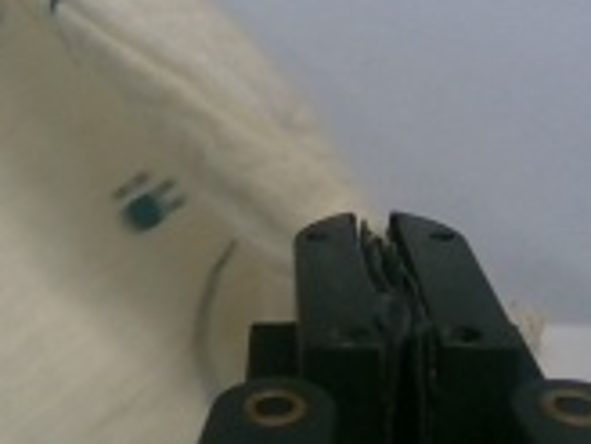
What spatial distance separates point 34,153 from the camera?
193 mm

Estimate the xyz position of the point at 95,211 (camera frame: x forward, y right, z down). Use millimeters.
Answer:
(186, -47, -3)

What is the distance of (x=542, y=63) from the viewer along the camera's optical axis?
21.5 centimetres

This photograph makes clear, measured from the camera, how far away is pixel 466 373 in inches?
3.25

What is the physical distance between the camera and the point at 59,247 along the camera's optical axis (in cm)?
18.3

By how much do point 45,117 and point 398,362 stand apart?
138 millimetres

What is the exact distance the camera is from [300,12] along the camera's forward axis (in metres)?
0.225

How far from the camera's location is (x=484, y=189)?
0.196 metres

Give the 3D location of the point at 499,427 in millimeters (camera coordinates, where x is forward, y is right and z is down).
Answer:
(79, 21, 21)

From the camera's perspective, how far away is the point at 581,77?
0.697ft

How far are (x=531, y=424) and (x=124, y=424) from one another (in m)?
0.109

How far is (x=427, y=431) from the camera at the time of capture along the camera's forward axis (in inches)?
3.31

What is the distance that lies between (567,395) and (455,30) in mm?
161

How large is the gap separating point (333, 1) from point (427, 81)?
0.125 feet

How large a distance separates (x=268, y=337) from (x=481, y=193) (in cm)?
11.4

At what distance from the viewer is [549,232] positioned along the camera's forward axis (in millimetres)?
190

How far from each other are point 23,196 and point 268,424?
0.437 feet

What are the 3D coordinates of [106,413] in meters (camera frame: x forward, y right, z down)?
(0.164, -0.039, 0.040)
